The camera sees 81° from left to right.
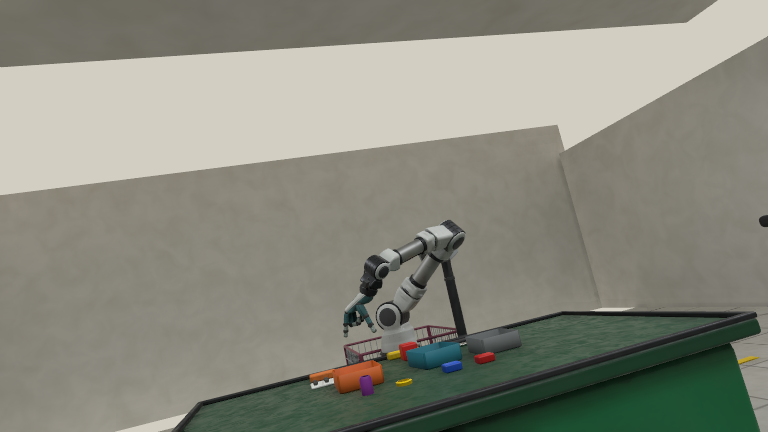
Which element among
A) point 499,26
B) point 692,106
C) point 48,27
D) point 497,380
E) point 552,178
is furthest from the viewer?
point 552,178

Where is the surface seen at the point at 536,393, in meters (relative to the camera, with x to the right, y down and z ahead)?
(0.320, 0.372, 0.937)

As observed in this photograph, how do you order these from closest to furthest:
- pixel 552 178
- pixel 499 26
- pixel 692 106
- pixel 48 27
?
pixel 48 27 → pixel 499 26 → pixel 692 106 → pixel 552 178

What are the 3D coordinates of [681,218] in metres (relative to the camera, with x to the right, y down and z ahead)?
(4.236, 0.036, 6.363)

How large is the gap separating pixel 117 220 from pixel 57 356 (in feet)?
6.664

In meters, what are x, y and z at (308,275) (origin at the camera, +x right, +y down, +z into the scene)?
(-1.217, 0.959, 7.206)

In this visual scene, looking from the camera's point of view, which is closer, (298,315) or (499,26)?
(499,26)

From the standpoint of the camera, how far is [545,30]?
5.039 meters

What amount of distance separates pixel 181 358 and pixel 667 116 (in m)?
7.813

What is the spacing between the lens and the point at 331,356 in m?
7.031

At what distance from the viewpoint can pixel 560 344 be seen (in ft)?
4.175

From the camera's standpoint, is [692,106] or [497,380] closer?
[497,380]

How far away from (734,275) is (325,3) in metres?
5.968

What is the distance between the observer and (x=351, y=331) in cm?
717.6

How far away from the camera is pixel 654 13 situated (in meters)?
5.176

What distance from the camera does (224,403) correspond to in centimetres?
145.7

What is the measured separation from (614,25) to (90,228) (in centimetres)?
761.4

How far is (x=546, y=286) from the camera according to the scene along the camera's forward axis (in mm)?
8089

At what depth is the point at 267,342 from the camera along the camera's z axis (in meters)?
6.868

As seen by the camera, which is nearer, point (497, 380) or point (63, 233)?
point (497, 380)

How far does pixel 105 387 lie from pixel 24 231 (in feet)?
8.327

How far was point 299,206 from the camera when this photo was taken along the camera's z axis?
7.401 m

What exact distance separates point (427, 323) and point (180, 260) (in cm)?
404.9
